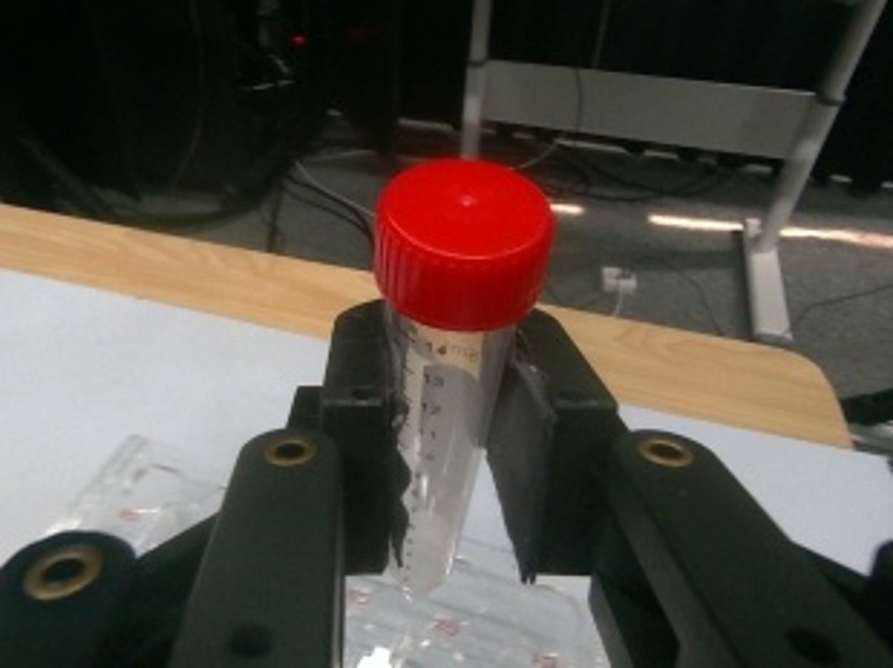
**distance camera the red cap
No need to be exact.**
6 centimetres

